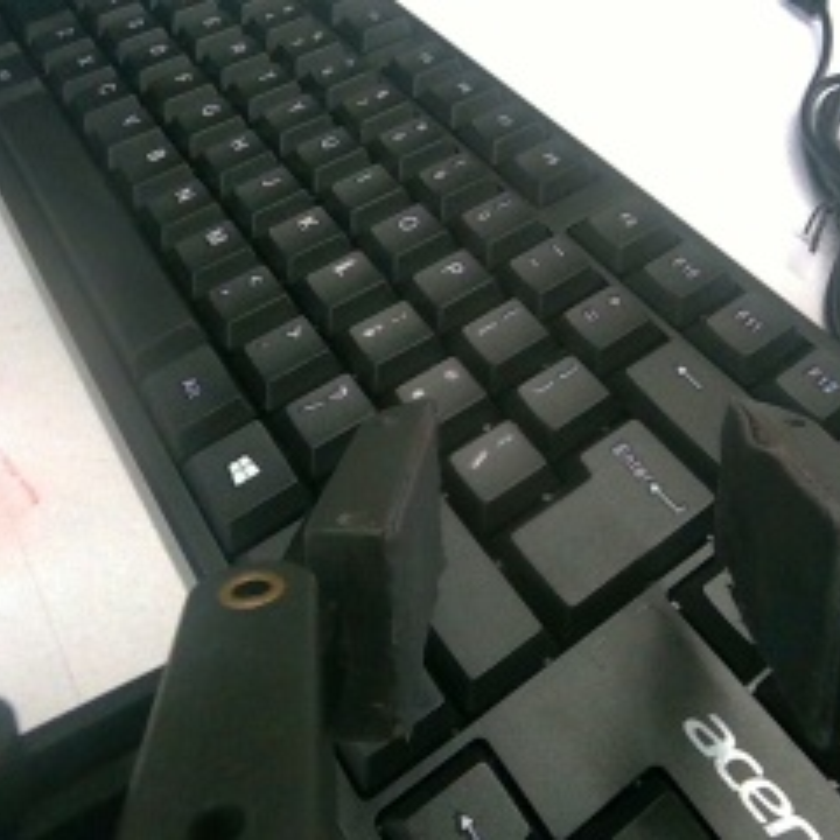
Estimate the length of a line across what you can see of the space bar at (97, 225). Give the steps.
Physical size: about 1.5 cm
Edge pixels: (65, 245), (122, 211)
Size in the image = sqrt((122 - 65)^2 + (245 - 211)^2) = 66 px
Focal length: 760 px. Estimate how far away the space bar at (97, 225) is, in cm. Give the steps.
Distance = focal length * physical size / size in the image = 760 * 1.5 / 66 = 17.3 cm
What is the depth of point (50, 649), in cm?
14.0
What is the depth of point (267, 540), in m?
0.13
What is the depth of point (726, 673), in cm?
12.0
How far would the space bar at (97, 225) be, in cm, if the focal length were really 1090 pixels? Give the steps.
Distance = focal length * physical size / size in the image = 1090 * 1.5 / 66 = 24.8 cm
